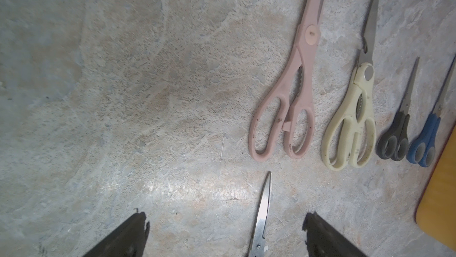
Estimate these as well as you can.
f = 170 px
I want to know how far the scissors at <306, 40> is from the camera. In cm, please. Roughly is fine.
About 16cm from the camera.

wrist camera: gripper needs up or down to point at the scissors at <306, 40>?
Looks like up.

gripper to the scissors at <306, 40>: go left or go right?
Right, judging by the image.

